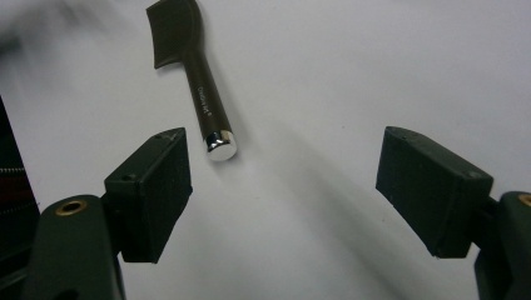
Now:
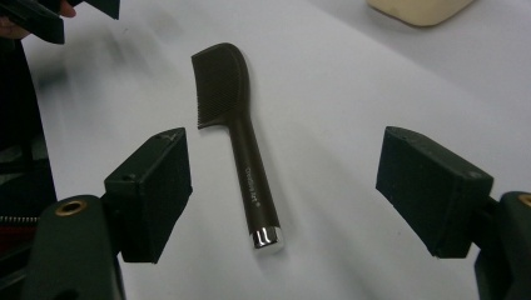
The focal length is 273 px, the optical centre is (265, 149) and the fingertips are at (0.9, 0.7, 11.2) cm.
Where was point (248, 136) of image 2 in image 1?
[201, 64]
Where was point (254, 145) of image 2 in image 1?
[207, 71]
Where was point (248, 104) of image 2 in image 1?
[201, 39]
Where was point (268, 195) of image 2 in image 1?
[220, 108]
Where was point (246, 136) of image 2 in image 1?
[198, 63]
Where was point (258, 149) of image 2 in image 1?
[211, 75]
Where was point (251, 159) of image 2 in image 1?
[203, 80]
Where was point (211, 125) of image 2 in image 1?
[166, 64]
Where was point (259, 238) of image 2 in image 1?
[212, 141]
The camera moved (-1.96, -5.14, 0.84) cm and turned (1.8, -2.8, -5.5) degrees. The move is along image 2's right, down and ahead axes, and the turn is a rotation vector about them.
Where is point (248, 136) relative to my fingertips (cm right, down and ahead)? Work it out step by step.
Same point in image 1: (201, 64)
Lens distortion: small
Corrected for the turn = (201, 64) rotated by (-1.8, 2.8, 5.5) degrees = (223, 69)
Parallax in y = 69 − 136 = -67 px
Pixels from centre = 69 − 149 = -80 px
Depth = (focal length × move down − pixels from centre × move ahead) ÷ parallax = (273 × (-5.14) − (-80) × 0.84) ÷ (-67) = (-1403.22 − (-67.2)) ÷ (-67) = -1336.02 ÷ (-67) = 19.9 cm
Right of the camera = (x − centre x) × depth ÷ focal length = (248 − 265) × 19.9 ÷ 273 = -1.2 cm
Down from the camera = (y − centre y) × depth ÷ focal length = (136 − 149) × 19.9 ÷ 273 = -0.9 cm
From the fingertips = (right, down, depth) − fingertips = (-1.2, -0.9, 19.9) − (0.9, 0.7, 11.2) = (-2.1, -1.6, 8.7) cm
Would closing now pinch that exact spot? no
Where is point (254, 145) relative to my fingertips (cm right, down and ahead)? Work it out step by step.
Same point in image 1: (207, 71)
Lens distortion: small
Corrected for the turn = (207, 71) rotated by (-1.8, 2.8, 5.5) degrees = (228, 76)
Parallax in y = 76 − 145 = -69 px
Pixels from centre = 76 − 149 = -73 px
Depth = (focal length × move down − pixels from centre × move ahead) ÷ parallax = (273 × (-5.14) − (-73) × 0.84) ÷ (-69) = (-1403.22 − (-61.32)) ÷ (-69) = -1341.9 ÷ (-69) = 19.4 cm
Right of the camera = (x − centre x) × depth ÷ focal length = (254 − 265) × 19.4 ÷ 273 = -0.8 cm
Down from the camera = (y − centre y) × depth ÷ focal length = (145 − 149) × 19.4 ÷ 273 = -0.3 cm
From the fingertips = (right, down, depth) − fingertips = (-0.8, -0.3, 19.4) − (0.9, 0.7, 11.2) = (-1.7, -1.0, 8.2) cm
Would closing now pinch that exact spot? no
